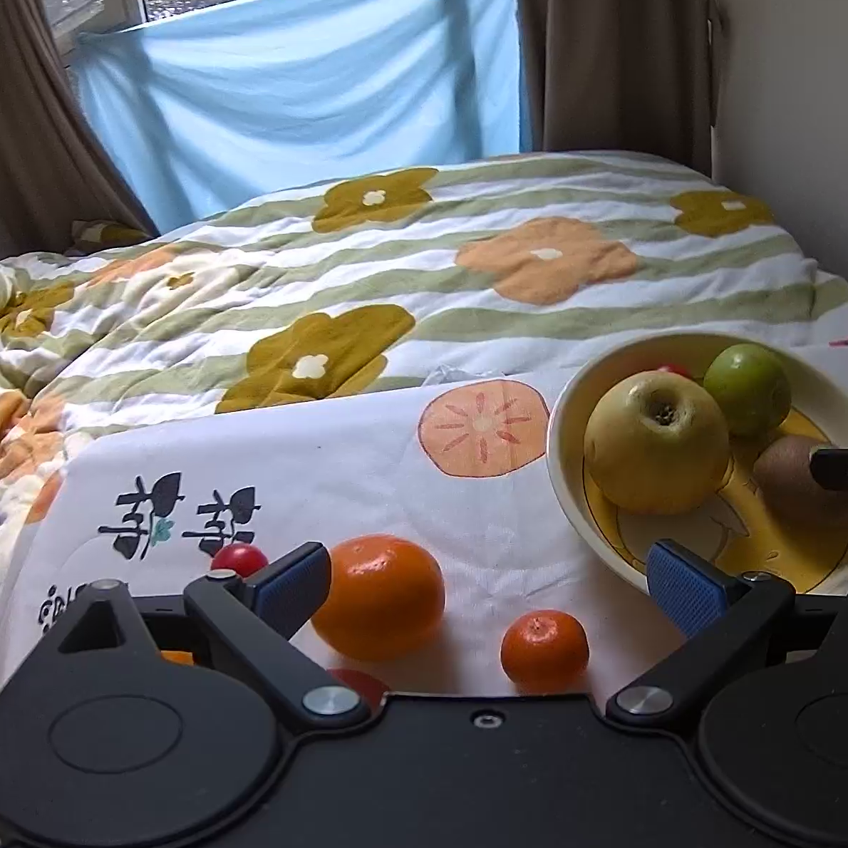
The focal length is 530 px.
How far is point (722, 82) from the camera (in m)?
1.073
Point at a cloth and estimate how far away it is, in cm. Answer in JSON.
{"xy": [392, 66], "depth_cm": 120.2}
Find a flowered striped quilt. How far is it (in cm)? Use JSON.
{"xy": [526, 262], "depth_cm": 80.9}
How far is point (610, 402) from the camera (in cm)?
24.5
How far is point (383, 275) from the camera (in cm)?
81.8
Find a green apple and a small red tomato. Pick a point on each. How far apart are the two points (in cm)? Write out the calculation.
Green apple: pixel (658, 449), depth ≈ 22.7 cm
Small red tomato: pixel (246, 558), depth ≈ 24.1 cm
Gap in the image plane ≈ 20.3 cm
Depth gap = 24.1 - 22.7 = 1.4 cm
Total distance = sqrt(gap in the image plane^2 + depth gap^2) = sqrt(20.3^2 + 1.4^2) = 20.3 cm
